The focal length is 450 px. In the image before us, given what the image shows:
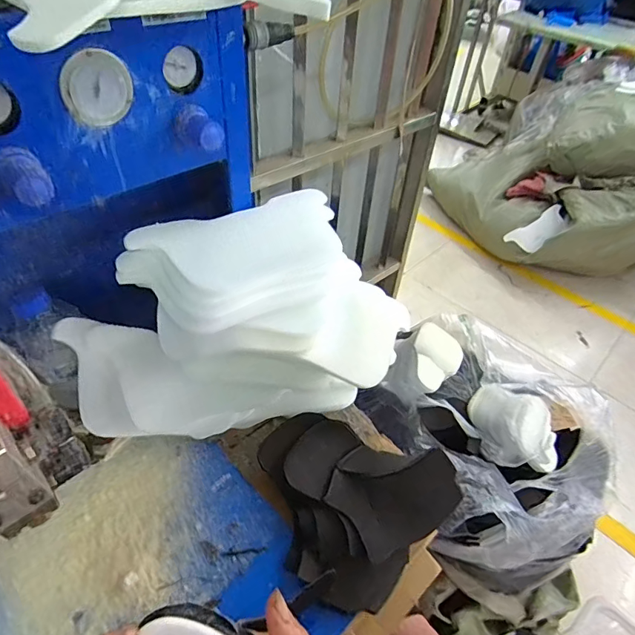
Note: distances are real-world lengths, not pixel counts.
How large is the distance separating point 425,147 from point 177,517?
856mm

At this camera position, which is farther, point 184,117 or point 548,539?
point 548,539

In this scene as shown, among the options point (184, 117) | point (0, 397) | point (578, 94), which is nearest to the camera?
point (0, 397)

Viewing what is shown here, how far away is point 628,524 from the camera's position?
47.44 inches

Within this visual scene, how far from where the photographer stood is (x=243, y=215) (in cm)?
55.2

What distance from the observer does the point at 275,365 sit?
0.532 metres

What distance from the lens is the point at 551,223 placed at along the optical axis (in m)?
1.753

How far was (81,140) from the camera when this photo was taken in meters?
0.386

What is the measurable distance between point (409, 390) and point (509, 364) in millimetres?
274

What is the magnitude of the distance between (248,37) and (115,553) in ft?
1.900

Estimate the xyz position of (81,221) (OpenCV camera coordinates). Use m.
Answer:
(-0.282, -0.115, 0.538)

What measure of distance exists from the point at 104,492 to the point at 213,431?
0.137m

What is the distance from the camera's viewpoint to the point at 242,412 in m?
0.554

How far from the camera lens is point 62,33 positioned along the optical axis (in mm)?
287

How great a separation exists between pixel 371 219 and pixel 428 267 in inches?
34.40

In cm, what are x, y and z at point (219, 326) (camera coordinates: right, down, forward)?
(-10.4, 0.9, 47.9)

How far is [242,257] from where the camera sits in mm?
514

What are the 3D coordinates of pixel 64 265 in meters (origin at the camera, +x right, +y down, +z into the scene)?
(-0.312, -0.064, 0.553)

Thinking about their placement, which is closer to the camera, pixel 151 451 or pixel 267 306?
pixel 267 306

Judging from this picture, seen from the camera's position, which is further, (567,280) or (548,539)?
(567,280)

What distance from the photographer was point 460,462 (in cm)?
73.1

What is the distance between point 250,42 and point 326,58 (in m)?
0.254

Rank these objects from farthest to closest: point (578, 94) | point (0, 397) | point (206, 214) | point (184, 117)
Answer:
point (578, 94), point (206, 214), point (184, 117), point (0, 397)
